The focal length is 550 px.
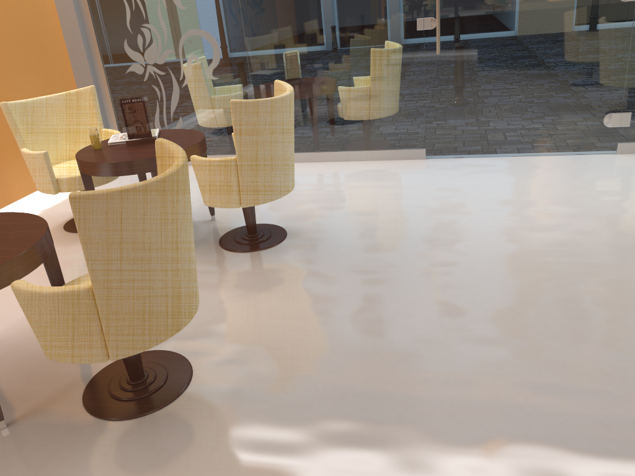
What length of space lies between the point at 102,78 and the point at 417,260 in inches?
158

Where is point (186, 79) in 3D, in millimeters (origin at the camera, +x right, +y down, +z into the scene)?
(-1283, -1557, 5406)

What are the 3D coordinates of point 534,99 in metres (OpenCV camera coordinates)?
(1.89, -1.20, 4.78)

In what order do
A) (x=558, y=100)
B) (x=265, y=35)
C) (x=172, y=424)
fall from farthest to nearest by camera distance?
(x=265, y=35) > (x=558, y=100) > (x=172, y=424)

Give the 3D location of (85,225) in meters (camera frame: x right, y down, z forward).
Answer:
(-0.74, -0.04, 1.75)

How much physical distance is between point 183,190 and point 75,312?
569 millimetres

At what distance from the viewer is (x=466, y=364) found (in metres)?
2.37

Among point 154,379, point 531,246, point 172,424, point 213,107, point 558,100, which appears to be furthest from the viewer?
point 213,107

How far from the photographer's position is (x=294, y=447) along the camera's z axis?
2.02 m

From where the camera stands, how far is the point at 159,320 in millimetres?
2055

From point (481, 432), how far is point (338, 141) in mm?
3727

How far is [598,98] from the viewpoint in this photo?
467cm

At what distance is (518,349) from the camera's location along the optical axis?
243cm

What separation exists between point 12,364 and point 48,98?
2465 millimetres

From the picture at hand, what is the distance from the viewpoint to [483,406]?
2126 millimetres

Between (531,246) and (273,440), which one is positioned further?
(531,246)

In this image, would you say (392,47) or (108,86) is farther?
(108,86)

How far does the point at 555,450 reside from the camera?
190cm

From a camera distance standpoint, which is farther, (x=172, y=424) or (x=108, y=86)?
(x=108, y=86)

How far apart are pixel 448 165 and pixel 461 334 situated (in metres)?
2.68

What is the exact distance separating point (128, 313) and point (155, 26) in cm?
411

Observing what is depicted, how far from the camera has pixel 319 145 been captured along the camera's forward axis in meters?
5.38

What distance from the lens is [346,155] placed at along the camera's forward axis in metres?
5.35
